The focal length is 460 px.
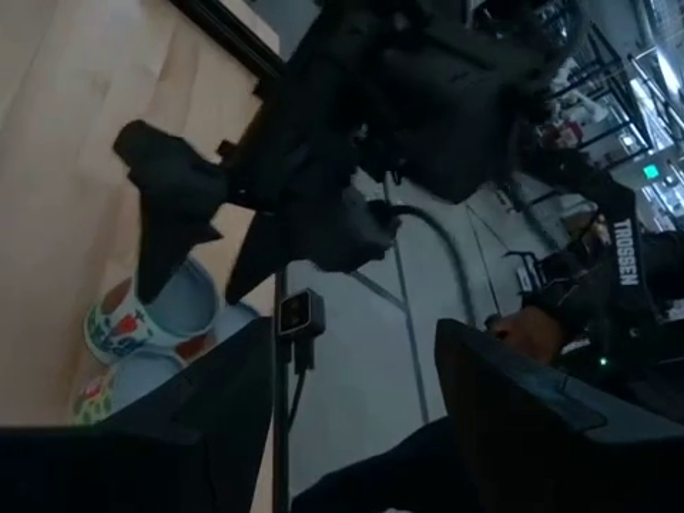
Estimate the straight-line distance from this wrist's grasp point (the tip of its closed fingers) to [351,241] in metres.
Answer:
0.15

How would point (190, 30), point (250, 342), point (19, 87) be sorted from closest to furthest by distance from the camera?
1. point (250, 342)
2. point (19, 87)
3. point (190, 30)

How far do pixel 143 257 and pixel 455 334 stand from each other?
207 mm

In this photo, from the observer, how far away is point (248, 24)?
0.74 meters

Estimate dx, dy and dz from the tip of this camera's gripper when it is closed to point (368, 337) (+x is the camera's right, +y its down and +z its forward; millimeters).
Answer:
(118, 364, 2098)

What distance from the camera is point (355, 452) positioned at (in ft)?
5.82

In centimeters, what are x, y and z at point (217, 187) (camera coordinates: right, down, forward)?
(-6.0, -3.3, 21.7)

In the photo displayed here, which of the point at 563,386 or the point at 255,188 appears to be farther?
the point at 255,188

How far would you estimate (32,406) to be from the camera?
281 mm

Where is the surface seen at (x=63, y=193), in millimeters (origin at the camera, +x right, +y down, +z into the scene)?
(-228, -52, 365)

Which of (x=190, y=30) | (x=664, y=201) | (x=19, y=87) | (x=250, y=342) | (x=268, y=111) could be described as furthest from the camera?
(x=664, y=201)

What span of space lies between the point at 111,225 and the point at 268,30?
1.839 feet

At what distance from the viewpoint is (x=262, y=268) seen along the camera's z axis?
0.33 m

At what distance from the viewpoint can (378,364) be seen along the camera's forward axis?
217.5cm

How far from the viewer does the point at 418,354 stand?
252.9 cm

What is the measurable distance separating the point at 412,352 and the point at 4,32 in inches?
95.43

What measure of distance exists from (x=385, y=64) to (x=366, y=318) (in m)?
2.09

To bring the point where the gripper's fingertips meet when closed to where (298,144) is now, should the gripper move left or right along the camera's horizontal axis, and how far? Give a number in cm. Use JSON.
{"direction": "left", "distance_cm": 2.9}

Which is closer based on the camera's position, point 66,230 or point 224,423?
point 224,423

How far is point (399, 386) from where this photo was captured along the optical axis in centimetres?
223.8

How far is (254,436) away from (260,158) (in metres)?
0.19

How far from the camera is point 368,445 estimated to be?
1861mm

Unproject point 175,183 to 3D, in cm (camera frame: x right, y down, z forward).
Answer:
(-7.4, -3.3, 20.2)

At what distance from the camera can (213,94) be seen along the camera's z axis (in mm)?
601

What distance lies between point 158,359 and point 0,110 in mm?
179

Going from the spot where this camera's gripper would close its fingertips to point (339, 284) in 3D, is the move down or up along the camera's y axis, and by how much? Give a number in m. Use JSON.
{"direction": "down", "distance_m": 0.114}

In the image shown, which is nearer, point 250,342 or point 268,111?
point 250,342
